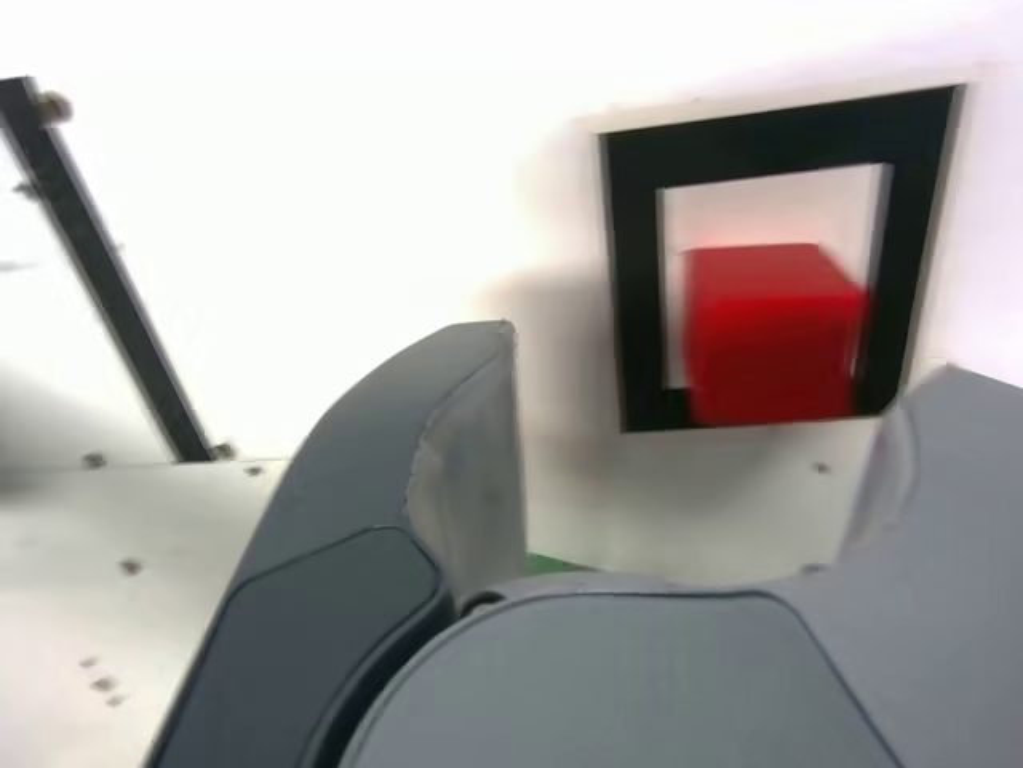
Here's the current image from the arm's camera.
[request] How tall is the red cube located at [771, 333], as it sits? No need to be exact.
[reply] Approx. 5 centimetres.
